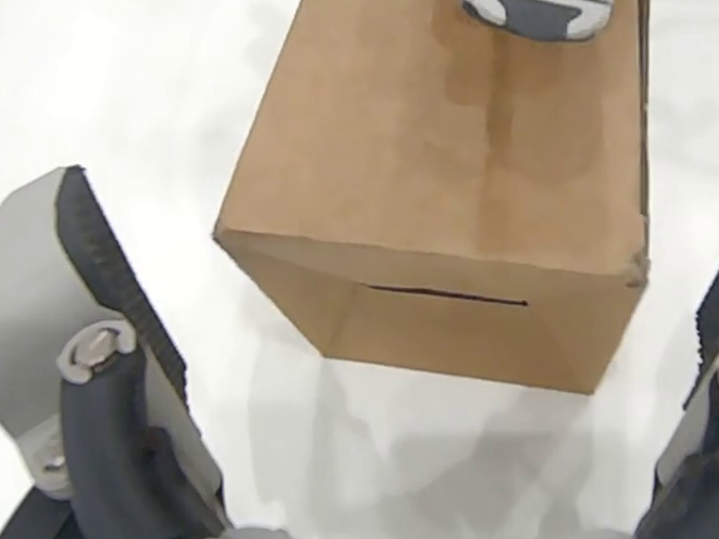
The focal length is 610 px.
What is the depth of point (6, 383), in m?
0.074
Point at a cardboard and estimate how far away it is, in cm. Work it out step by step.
Location: (439, 192)
Edges: (248, 137), (645, 166)
Span in pixels = sqrt((645 - 248)**2 + (166 - 137)**2) = 398 px
Physical span ~ 7.5 cm
Depth = focal length * physical span / span in pixels = 610 * 7.5 / 398 = 11.5 cm
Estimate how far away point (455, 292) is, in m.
0.117
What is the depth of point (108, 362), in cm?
7.5
